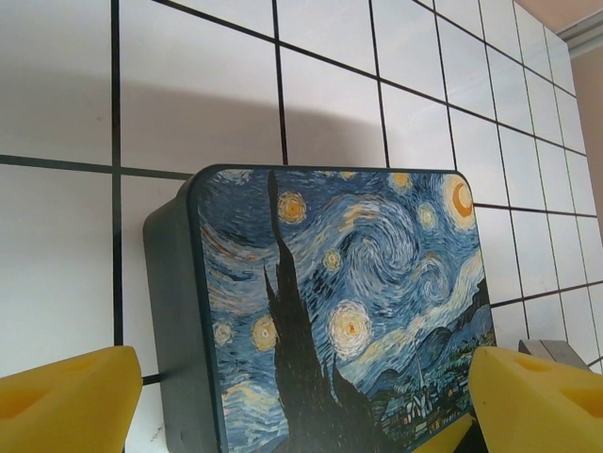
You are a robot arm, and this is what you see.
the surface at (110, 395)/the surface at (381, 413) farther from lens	surface at (381, 413)
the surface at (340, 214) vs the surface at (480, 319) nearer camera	surface at (340, 214)
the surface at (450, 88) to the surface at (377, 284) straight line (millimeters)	294
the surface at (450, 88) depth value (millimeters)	376
